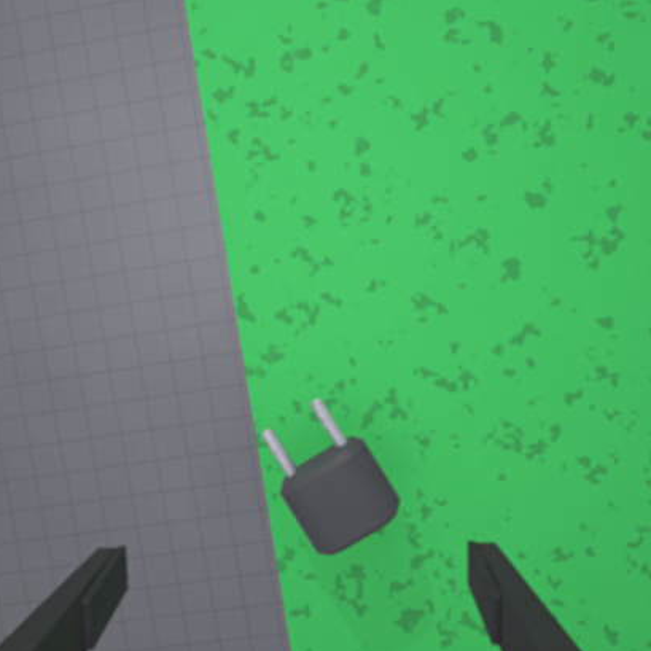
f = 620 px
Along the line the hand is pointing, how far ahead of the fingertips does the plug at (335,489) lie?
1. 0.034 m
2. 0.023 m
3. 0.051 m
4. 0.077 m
1

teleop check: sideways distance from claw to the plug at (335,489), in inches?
right by 0.4 in

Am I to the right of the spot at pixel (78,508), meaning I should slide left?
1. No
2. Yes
2

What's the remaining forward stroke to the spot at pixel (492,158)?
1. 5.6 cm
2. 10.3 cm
1

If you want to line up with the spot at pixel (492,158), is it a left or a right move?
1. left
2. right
2

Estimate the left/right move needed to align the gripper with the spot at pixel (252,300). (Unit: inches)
left by 0.7 in

